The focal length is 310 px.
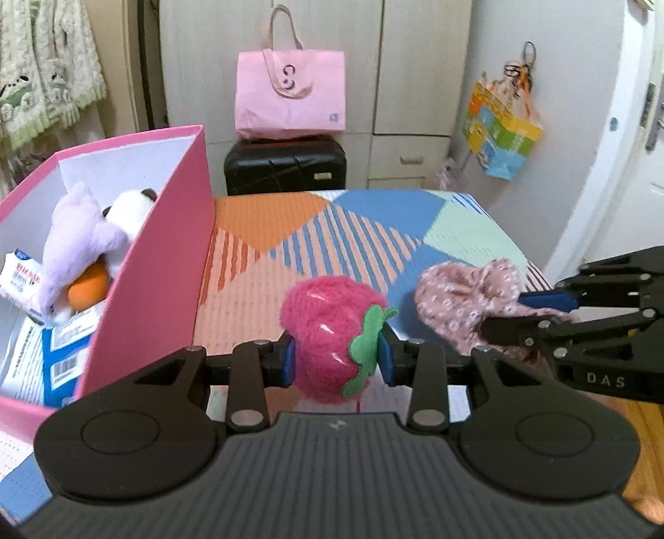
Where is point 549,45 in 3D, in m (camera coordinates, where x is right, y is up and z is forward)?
(0.583, 0.574, 0.540)

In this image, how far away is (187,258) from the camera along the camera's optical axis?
22.1 cm

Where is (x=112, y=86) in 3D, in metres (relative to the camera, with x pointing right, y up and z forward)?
(-0.809, 0.614, 0.774)

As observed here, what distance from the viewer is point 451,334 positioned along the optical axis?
0.608ft

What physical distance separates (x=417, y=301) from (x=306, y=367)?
0.370 ft

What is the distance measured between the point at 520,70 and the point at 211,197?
0.870 m

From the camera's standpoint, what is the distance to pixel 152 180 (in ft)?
0.966

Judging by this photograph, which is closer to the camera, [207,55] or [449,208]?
[449,208]

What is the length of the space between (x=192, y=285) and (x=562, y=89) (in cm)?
89.0

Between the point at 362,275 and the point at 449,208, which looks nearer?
the point at 362,275

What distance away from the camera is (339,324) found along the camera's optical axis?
0.126 meters

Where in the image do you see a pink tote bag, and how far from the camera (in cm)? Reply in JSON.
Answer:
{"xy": [290, 91], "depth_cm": 79.0}

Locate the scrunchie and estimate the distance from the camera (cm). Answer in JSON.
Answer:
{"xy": [461, 299], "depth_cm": 19.0}

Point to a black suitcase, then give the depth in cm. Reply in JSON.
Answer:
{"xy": [286, 170], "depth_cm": 83.4}

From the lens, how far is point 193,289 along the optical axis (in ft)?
0.761

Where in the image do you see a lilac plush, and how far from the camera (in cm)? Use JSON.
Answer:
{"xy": [70, 248], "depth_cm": 17.5}

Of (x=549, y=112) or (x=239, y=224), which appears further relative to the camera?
(x=549, y=112)

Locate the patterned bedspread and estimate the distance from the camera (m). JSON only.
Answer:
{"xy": [332, 236], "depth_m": 0.328}

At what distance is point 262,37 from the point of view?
29.68 inches

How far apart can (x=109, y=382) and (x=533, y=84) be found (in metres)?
1.010

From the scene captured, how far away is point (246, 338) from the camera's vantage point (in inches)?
8.78

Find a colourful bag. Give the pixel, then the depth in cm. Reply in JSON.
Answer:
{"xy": [502, 124], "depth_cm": 69.1}

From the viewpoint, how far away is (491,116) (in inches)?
28.99
